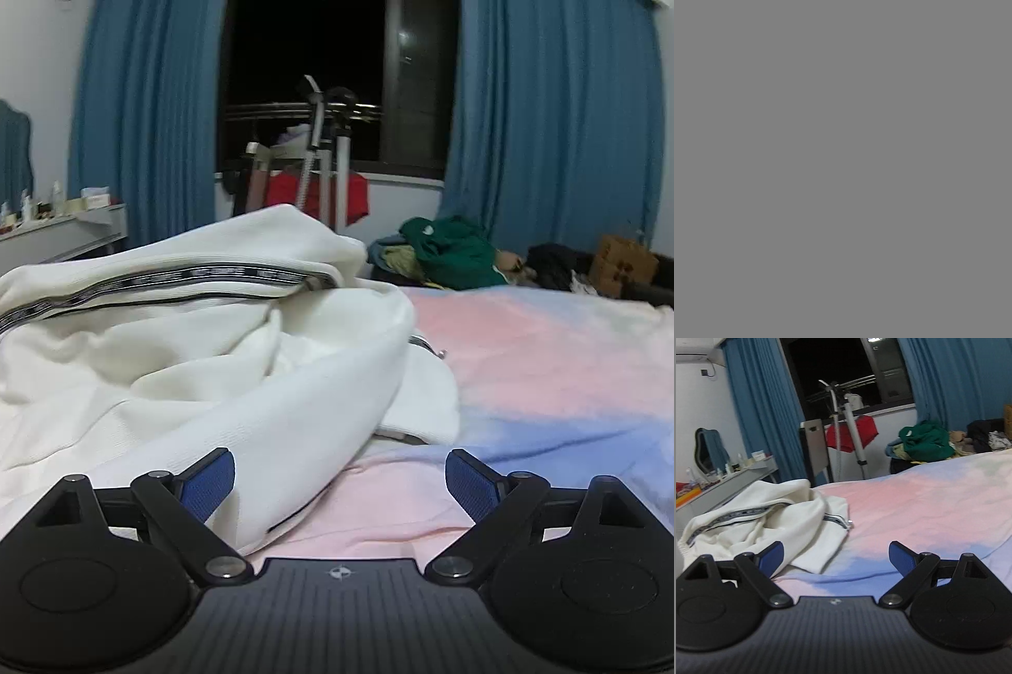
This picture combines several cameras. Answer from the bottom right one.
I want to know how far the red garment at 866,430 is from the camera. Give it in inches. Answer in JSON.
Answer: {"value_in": 55.6}
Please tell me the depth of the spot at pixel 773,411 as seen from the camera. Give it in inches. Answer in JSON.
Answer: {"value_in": 72.2}
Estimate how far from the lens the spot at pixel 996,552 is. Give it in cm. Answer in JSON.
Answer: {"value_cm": 26.1}
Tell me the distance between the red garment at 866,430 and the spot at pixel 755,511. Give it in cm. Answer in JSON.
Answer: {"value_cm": 120.6}
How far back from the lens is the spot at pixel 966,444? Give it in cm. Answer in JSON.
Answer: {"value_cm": 117.6}
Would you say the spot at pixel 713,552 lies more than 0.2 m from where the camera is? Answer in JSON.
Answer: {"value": true}
